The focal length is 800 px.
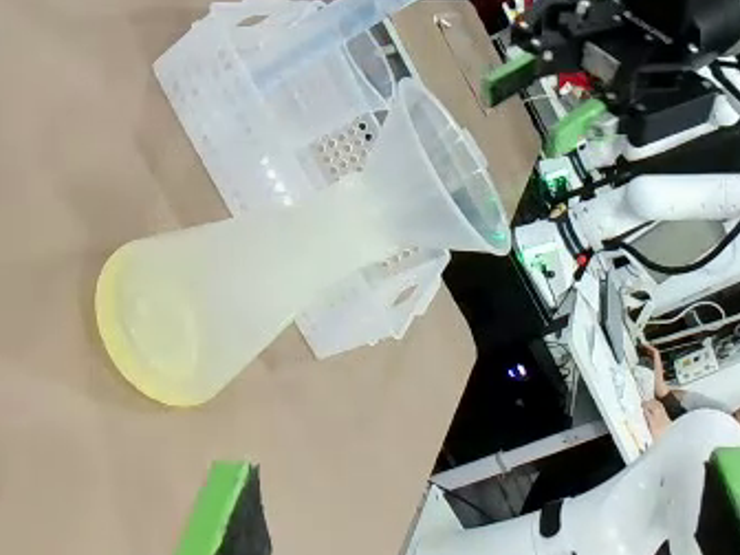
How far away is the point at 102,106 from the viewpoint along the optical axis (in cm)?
51.8

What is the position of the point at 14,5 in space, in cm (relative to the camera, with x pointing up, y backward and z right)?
(17.3, -46.9, -23.8)

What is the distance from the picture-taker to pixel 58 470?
1.206ft

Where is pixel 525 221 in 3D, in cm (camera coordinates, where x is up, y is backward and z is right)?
(14.6, -204.6, 40.2)

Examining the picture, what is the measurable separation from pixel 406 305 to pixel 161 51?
28.8cm

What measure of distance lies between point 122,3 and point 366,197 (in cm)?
31.9

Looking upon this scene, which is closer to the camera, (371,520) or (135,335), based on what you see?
(135,335)

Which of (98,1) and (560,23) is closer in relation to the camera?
(560,23)

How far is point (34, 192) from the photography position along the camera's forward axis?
43.0 centimetres

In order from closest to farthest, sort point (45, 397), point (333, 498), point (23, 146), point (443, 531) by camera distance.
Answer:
point (45, 397)
point (23, 146)
point (333, 498)
point (443, 531)

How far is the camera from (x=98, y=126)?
50.7cm

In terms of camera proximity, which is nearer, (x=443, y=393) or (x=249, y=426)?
(x=249, y=426)

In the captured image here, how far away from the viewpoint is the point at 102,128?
509 mm

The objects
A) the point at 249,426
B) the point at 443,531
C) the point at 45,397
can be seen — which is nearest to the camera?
the point at 45,397

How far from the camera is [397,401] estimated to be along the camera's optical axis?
71.8 cm

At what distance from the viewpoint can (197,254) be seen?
420 millimetres

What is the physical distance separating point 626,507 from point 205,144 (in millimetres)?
551

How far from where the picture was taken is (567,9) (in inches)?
18.38

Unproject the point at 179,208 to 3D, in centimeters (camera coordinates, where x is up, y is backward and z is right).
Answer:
(4.8, -55.5, -13.6)

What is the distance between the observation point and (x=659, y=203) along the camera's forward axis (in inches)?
69.62

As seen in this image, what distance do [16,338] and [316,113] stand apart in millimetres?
438

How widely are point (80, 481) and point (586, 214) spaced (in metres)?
1.65

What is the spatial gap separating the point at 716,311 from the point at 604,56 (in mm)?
4699
